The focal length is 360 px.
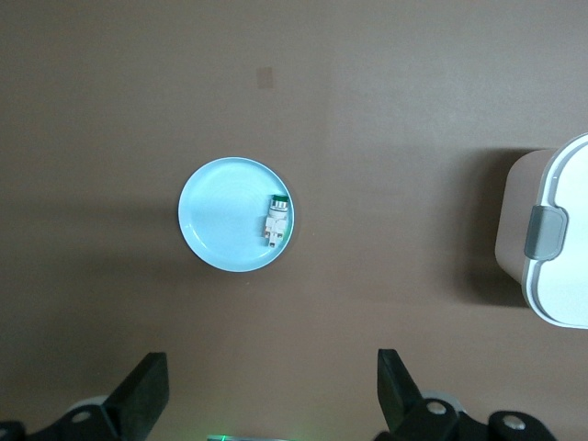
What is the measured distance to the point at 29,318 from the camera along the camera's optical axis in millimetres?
635

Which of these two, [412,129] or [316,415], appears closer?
[412,129]

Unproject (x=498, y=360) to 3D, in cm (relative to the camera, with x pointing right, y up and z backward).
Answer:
(35.1, -23.7, -61.4)

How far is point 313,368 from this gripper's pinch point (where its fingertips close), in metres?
0.51

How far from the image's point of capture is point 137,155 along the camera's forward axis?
22.39 inches

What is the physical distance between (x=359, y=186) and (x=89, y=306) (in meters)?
0.51

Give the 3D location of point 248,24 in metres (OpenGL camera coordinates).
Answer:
(-0.072, 0.296, -0.523)

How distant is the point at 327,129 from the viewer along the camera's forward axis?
1.800 feet

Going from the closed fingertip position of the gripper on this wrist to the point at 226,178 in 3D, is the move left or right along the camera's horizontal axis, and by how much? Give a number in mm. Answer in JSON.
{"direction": "left", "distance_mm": 102}

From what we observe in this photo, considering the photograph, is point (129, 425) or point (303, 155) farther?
point (303, 155)

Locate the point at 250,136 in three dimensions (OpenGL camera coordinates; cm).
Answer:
(-7.3, 13.7, -55.6)

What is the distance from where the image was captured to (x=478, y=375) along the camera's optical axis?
2.039 ft

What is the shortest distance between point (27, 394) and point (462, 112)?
91.4cm

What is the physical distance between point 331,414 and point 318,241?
330mm

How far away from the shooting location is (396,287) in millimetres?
596

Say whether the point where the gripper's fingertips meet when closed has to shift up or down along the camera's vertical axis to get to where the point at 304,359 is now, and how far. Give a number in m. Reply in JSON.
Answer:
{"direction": "down", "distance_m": 0.178}

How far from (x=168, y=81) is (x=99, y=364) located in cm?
51.6

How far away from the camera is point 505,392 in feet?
2.05

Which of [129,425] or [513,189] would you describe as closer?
[129,425]

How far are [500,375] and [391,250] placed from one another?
0.992 feet

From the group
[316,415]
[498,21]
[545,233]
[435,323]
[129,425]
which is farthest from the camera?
[316,415]

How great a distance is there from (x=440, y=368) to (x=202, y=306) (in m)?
0.43

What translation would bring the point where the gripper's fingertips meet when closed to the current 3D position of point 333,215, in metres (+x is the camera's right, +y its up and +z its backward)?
(0.068, 0.077, -0.412)

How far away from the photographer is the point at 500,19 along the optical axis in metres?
0.51

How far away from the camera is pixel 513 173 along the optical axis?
0.52 metres

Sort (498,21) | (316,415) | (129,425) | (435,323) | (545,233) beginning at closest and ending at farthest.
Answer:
(129,425) < (545,233) < (498,21) < (435,323) < (316,415)

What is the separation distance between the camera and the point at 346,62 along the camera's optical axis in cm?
52.8
